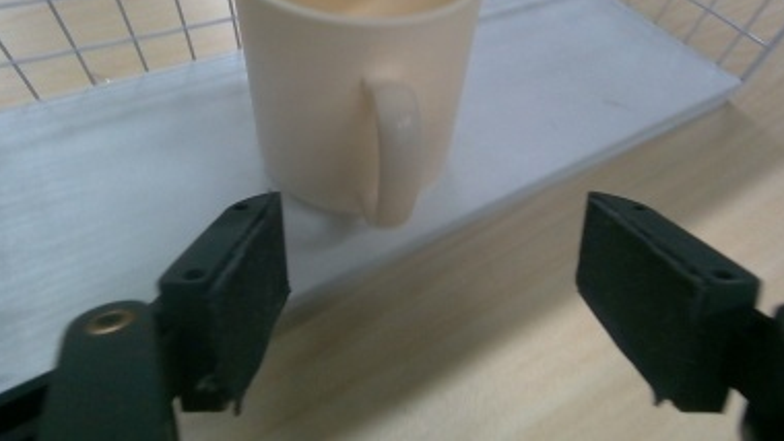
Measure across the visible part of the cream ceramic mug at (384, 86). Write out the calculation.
Physical size: about 7.6 cm
Edge pixels: (250, 86), (461, 86)
Size in the image = 461 - 250 = 211 px
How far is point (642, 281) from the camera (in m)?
0.079
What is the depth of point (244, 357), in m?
0.075
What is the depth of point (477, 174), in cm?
21.0
